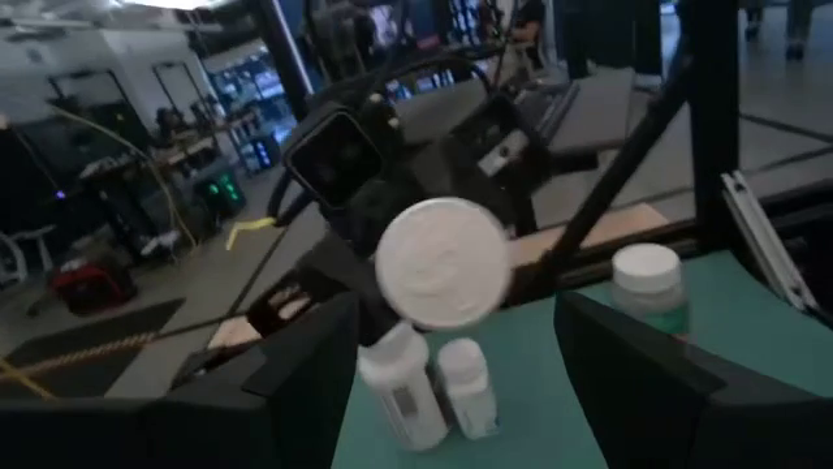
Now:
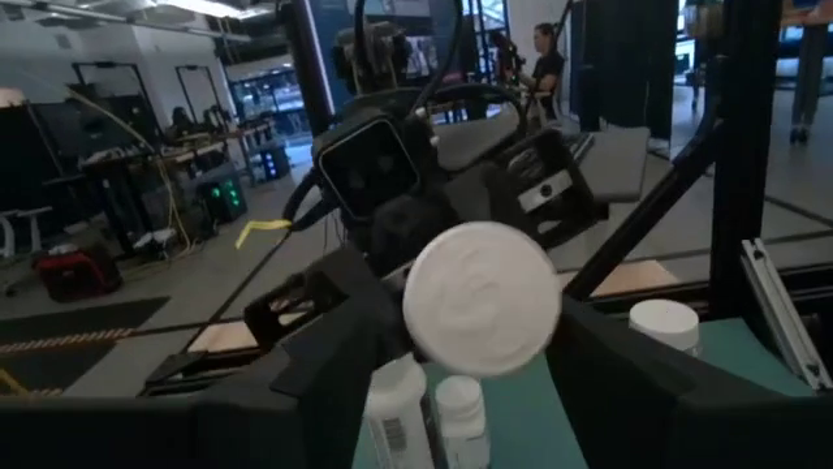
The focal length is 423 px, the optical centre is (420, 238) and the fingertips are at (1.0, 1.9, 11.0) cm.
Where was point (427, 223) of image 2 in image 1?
[398, 202]
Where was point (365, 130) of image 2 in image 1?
[327, 124]
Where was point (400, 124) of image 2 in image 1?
[357, 114]
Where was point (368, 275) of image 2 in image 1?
[354, 259]
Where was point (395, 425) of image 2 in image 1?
[403, 393]
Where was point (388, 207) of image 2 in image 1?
[360, 193]
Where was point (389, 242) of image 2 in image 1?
[367, 226]
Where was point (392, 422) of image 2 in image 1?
[401, 391]
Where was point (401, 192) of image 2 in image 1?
[370, 176]
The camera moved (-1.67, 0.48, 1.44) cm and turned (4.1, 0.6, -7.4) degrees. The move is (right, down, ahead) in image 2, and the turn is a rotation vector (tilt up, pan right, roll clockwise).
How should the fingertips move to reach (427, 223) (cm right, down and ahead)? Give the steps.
Same point in image 1: (398, 202)
Lens distortion: small
Without the rotation = (398, 202) rotated by (-4.1, -0.6, 7.4) degrees = (397, 229)
Disparity in x = 397 - 427 = -30 px
Pixels from centre = 397 - 420 = -23 px
Depth = (focal length × move right - pixels from centre × move ahead) / disparity = (423 × (-1.67) - (-23) × 1.44) / (-30) = (-706.41 - (-33.12)) / (-30) = -673.29 / (-30) = 22.4 cm
Right of the camera = (x - centre x) × depth / focal length = (427 - 420) × 22.4 / 423 = 0.4 cm
Down from the camera = (y - centre y) × depth / focal length = (223 - 238) × 22.4 / 423 = -0.8 cm
From the fingertips = (right, down, depth) - fingertips = (0.4, -0.8, 22.4) - (1.0, 1.9, 11.0) = (-0.6, -2.7, 11.4) cm
Between the fingers? no
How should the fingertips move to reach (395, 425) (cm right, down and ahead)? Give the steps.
Same point in image 1: (403, 393)
Lens distortion: small
Without the rotation = (403, 393) rotated by (-4.1, -0.6, 7.4) degrees = (376, 424)
Disparity in x = 376 - 395 = -19 px
Pixels from centre = 376 - 420 = -44 px
Depth = (focal length × move right - pixels from centre × move ahead) / disparity = (423 × (-1.67) - (-44) × 1.44) / (-19) = (-706.41 - (-63.36)) / (-19) = -643.05 / (-19) = 33.8 cm
Right of the camera = (x - centre x) × depth / focal length = (395 - 420) × 33.8 / 423 = -2.0 cm
Down from the camera = (y - centre y) × depth / focal length = (425 - 238) × 33.8 / 423 = 14.9 cm
From the fingertips = (right, down, depth) - fingertips = (-2.0, 14.9, 33.8) - (1.0, 1.9, 11.0) = (-3.0, 13.0, 22.8) cm
Between the fingers? no
